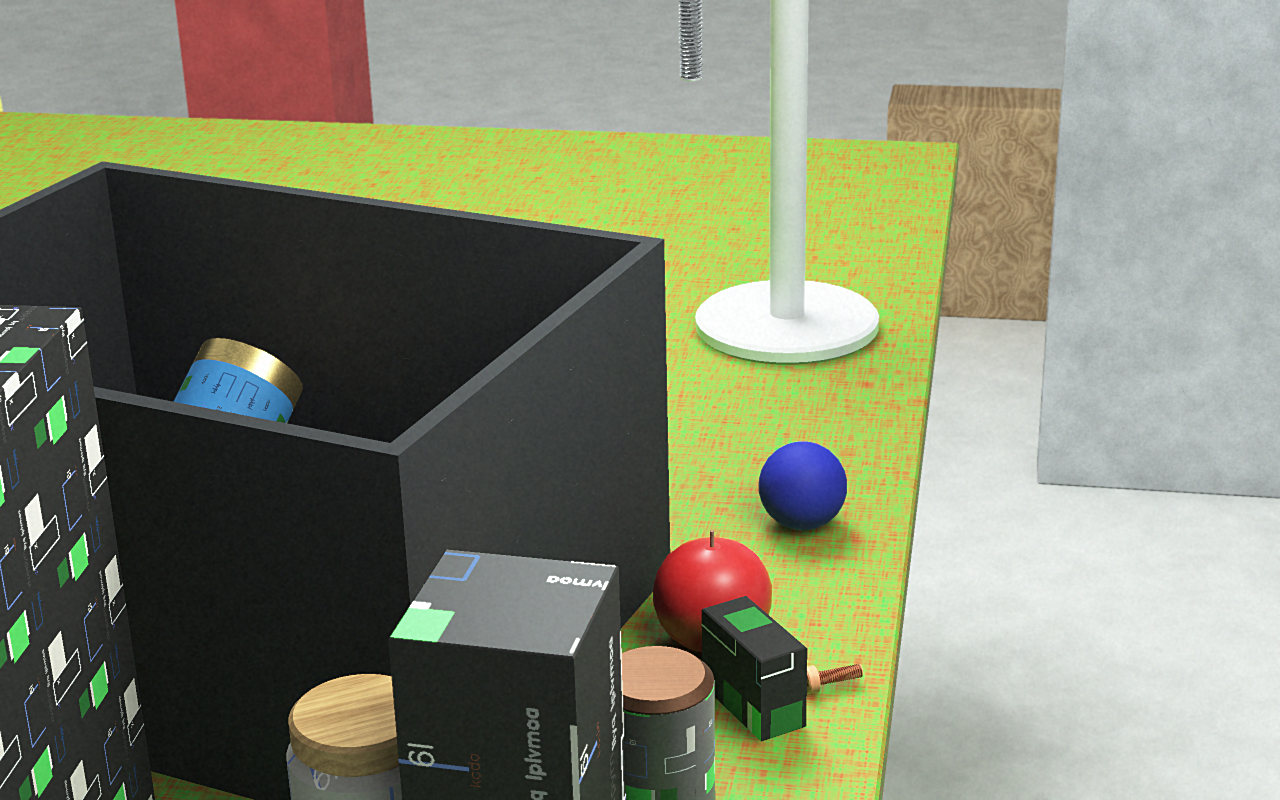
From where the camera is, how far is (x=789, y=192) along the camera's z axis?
5.098 ft

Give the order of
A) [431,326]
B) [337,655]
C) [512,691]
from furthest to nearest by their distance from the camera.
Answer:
[431,326] > [337,655] > [512,691]

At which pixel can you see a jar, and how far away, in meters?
(345,741), 0.857 meters

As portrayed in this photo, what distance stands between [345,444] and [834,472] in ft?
1.420

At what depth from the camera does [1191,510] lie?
9.137 feet

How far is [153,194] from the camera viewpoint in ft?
4.312

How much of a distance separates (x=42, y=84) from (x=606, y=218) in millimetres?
3302

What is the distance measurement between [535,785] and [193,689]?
0.990ft

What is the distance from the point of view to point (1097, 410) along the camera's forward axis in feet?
9.183

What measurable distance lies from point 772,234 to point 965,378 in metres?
1.668

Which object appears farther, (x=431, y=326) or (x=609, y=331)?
(x=431, y=326)

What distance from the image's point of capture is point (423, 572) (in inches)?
38.38

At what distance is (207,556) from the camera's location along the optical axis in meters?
1.011

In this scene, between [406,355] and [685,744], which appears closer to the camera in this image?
[685,744]

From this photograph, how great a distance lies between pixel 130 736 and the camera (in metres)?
1.019

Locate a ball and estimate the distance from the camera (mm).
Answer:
[802, 485], 1284 mm

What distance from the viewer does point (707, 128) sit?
14.370ft

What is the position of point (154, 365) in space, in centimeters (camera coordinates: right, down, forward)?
(-32.5, -2.3, 137.3)

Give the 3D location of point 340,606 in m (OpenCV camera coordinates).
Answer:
(-0.144, 0.099, 0.987)
